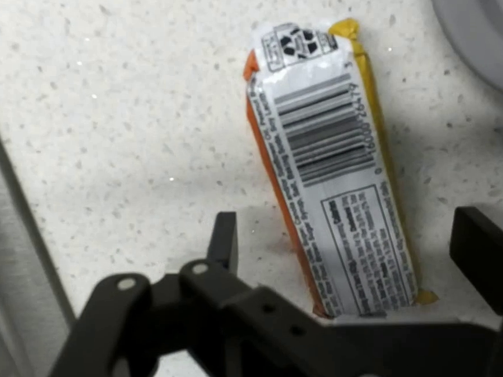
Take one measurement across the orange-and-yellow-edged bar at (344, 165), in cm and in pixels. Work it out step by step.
Physical size ~ 4.0 cm
Opposite edges: (272, 186), (388, 153)
Apparent size = sqrt((388 - 272)**2 + (186 - 153)**2) = 121 px
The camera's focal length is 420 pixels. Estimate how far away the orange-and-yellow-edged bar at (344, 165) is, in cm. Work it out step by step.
Distance = focal length * physical size / apparent size = 420 * 4.0 / 121 = 13.9 cm
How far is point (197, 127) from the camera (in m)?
0.164
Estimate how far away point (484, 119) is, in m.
0.154
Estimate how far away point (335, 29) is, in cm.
13.6
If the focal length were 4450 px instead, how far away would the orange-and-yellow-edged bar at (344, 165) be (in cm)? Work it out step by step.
Distance = focal length * physical size / apparent size = 4450 * 4.0 / 121 = 147.1 cm
